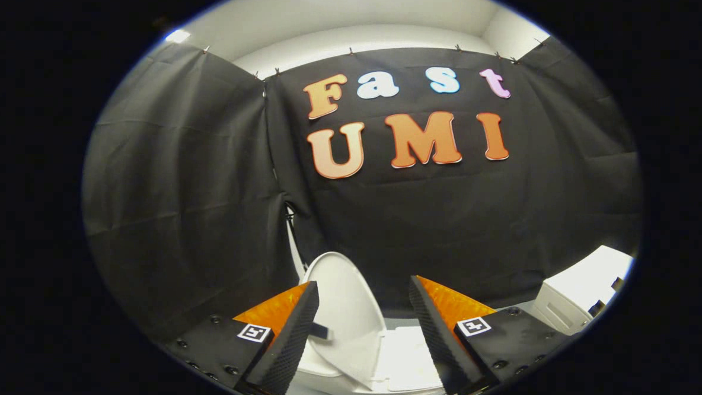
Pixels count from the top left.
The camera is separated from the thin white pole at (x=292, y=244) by 1284 millimetres.
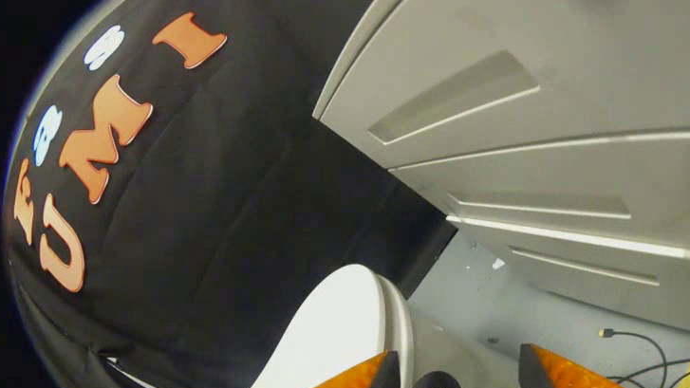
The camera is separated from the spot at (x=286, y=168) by 767 millimetres.
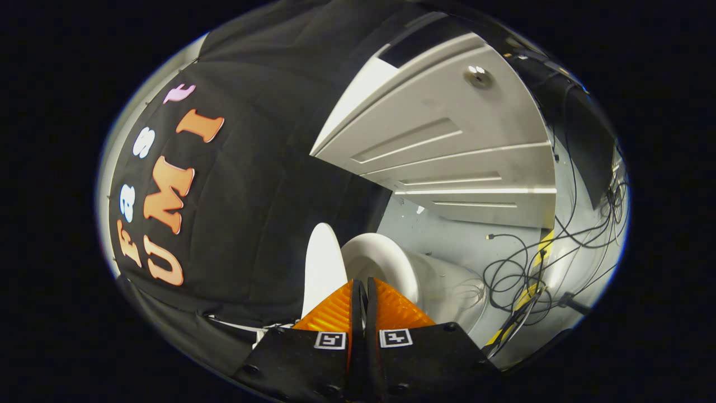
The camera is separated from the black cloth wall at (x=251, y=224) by 870 millimetres.
